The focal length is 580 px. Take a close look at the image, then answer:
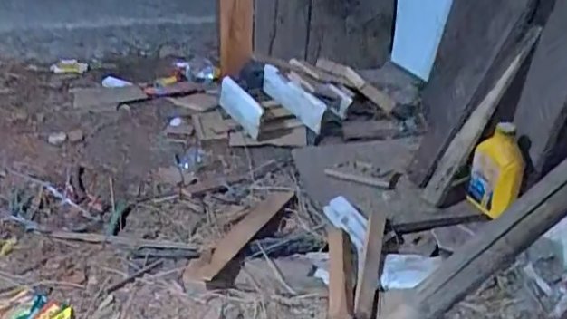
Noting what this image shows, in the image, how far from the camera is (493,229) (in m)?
0.825

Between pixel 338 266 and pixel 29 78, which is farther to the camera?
pixel 29 78

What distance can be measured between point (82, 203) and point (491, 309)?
0.925m

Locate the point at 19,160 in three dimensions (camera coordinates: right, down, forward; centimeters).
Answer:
(-65.3, 0.3, 143.8)

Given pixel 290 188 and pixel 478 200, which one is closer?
pixel 478 200

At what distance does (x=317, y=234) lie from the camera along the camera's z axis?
121.9 centimetres

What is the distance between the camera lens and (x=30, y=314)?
39.65 inches

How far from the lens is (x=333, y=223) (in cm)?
117.5

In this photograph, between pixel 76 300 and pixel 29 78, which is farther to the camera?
pixel 29 78

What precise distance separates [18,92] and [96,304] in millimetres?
1045

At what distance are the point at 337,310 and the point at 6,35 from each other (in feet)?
5.370

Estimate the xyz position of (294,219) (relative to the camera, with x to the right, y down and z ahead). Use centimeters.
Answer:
(2.5, 13.2, 127.0)

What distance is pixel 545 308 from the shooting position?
3.497ft

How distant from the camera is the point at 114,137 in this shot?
1477 millimetres

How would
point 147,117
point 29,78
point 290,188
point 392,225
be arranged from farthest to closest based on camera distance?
point 29,78, point 147,117, point 290,188, point 392,225

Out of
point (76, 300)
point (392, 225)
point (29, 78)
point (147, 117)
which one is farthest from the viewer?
point (29, 78)

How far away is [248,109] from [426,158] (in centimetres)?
48.0

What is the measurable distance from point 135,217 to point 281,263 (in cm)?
38.2

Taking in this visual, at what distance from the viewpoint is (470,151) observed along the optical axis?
51.63 inches

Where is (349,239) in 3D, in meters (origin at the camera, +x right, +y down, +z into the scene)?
(0.131, 0.160, 1.158)

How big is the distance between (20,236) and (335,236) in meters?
0.656

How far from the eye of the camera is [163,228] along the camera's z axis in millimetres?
1248

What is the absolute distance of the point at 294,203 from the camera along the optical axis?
130.5 cm
